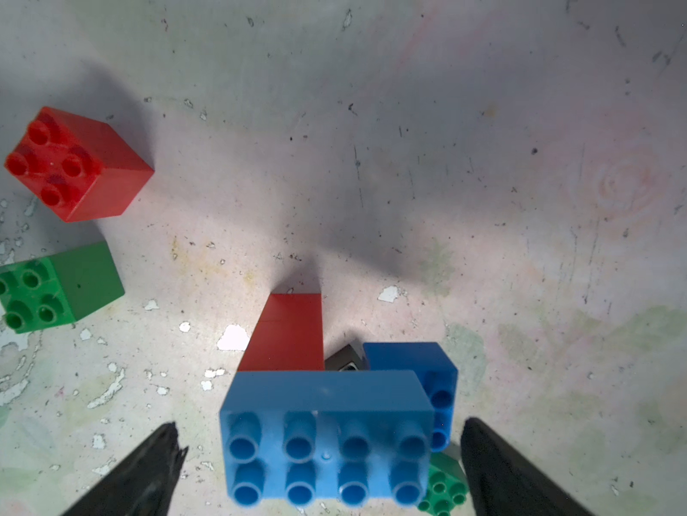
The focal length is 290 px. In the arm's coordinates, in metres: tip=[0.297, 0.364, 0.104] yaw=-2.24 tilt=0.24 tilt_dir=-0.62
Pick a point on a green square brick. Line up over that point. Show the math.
Green square brick: at (50, 291)
Where the gripper would land: (316, 318)
Gap right in the picture ≈ -0.129 m
Gap up in the picture ≈ 0.026 m
Picture right, in the arm's axes = (cos(yaw), sin(yaw)) = (cos(-2.24), sin(-2.24)) = (-0.620, -0.784)
Picture up, in the arm's axes = (-sin(yaw), cos(yaw)) = (0.784, -0.620)
Move = gap right × picture right + gap up × picture up = -0.129 × (-0.620, -0.784) + 0.026 × (0.784, -0.620) = (0.100, 0.085) m
New position = tip + move = (0.297, 0.364) + (0.100, 0.085) = (0.397, 0.449) m
Length of the move = √(0.100² + 0.085²) = 0.131 m
Lined up to begin with (within 0.02 m)? 0.131 ≥ 0.02, so no
